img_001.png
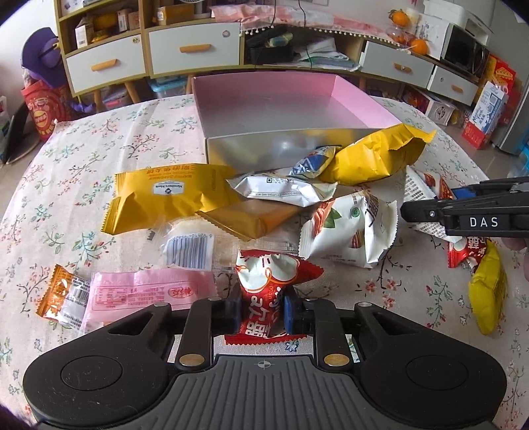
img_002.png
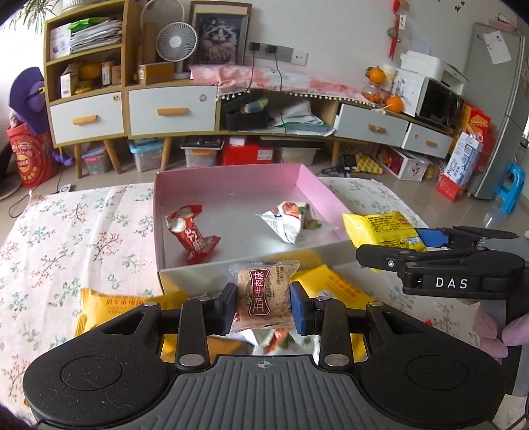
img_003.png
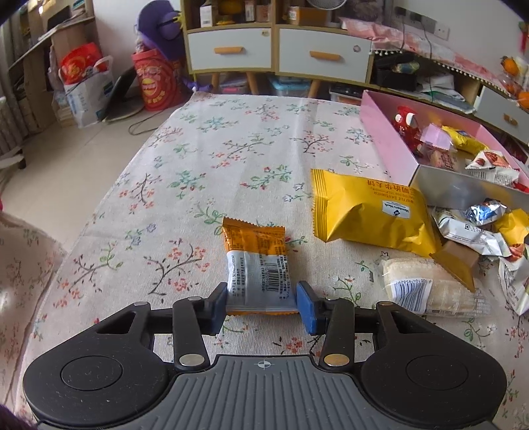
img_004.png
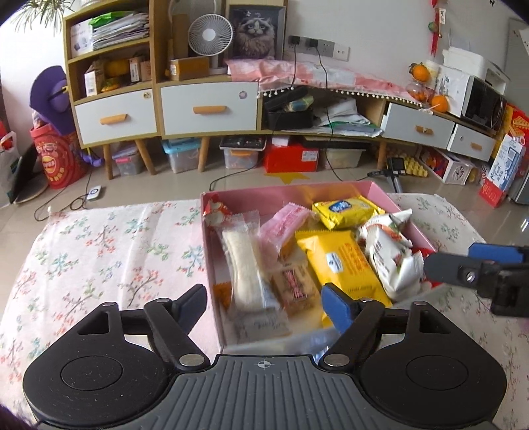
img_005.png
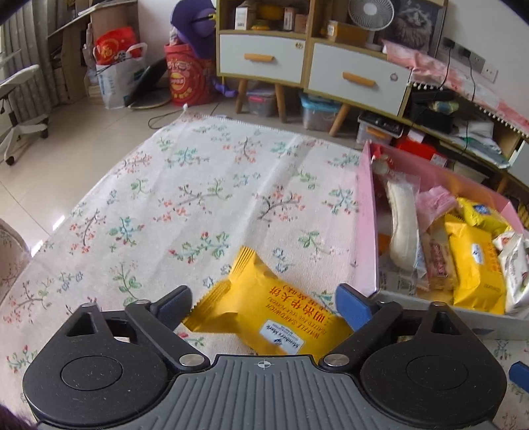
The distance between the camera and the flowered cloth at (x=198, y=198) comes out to 25 centimeters.
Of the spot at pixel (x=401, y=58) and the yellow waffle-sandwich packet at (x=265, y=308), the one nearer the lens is the yellow waffle-sandwich packet at (x=265, y=308).
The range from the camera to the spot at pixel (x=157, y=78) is 116 centimeters.
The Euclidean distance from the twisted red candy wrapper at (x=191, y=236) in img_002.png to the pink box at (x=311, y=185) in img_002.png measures 23 centimeters.
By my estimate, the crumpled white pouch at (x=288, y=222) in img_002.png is 29 centimeters from the camera.
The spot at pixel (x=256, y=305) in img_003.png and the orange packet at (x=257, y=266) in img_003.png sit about 2 centimeters from each other.
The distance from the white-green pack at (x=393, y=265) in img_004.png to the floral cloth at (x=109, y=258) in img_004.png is 32 centimeters.
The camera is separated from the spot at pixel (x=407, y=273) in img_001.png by 18 centimeters.
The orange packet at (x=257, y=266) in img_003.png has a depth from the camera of 15 centimeters.
